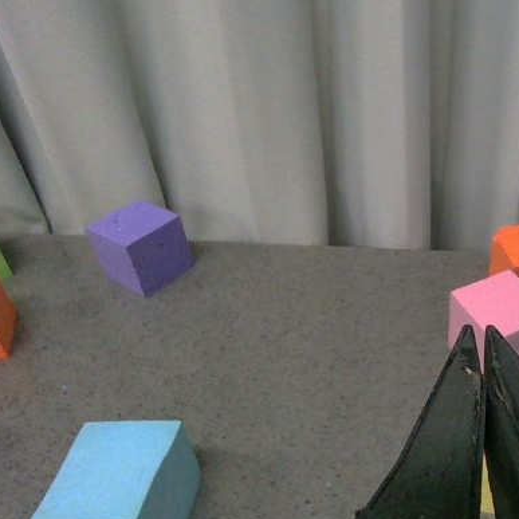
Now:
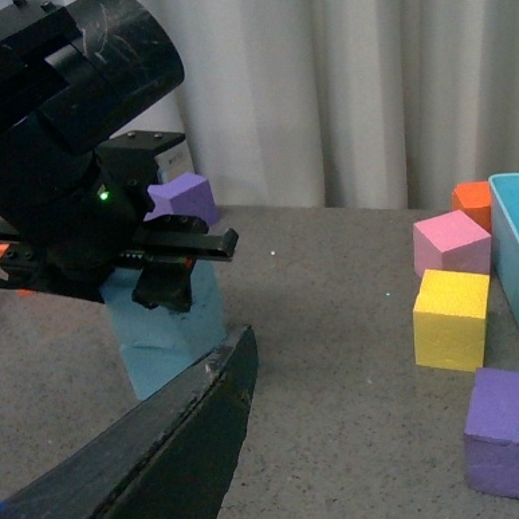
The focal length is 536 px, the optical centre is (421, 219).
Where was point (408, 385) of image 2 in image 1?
out of view
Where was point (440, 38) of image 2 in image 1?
[480, 38]
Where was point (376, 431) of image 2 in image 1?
out of view
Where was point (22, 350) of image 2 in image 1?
out of view
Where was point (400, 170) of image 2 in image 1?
[423, 203]
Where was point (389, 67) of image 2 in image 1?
[415, 76]
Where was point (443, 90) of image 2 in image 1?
[480, 104]
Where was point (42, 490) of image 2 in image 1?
on the gripper
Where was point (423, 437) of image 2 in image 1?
out of view
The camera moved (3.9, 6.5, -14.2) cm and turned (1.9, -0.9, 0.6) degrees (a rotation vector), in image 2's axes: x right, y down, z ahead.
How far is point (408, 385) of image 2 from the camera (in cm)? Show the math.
Match in image 1: out of view, so can't triangulate
Depth ≈ 44.8 cm
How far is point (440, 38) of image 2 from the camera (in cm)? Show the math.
Match in image 1: (480, 38)
Lens distortion: small
Corrected for the turn = (480, 38) rotated by (-1.9, 0.9, -0.6) degrees = (486, 57)
Parallax in x = 486 − 440 = 46 px
Pixels from centre = 486 − 421 = 65 px
Depth = (focal length × move right − pixels from centre × move ahead) ÷ parallax = (536 × 3.9 − 65 × (-14.2)) ÷ 46 = (2090.4 − (-923)) ÷ 46 = 3013.4 ÷ 46 = 65.5 cm
